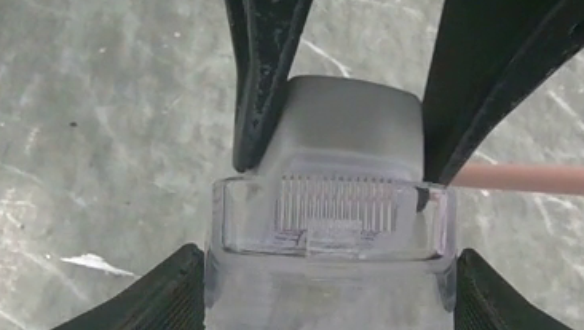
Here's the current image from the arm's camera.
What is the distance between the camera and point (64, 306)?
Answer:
About 34.0 centimetres.
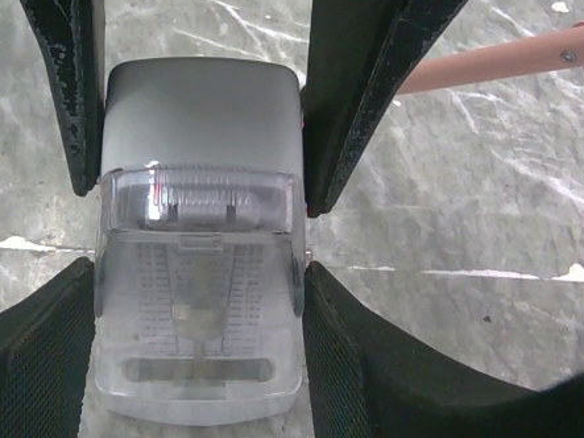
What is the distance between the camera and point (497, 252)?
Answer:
About 32.5 centimetres.
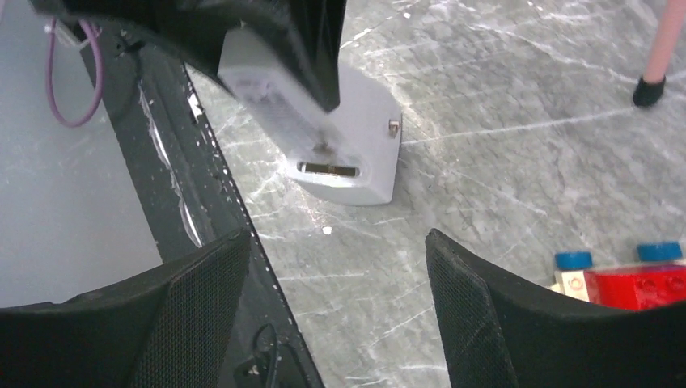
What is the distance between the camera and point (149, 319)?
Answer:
About 7.7 centimetres.
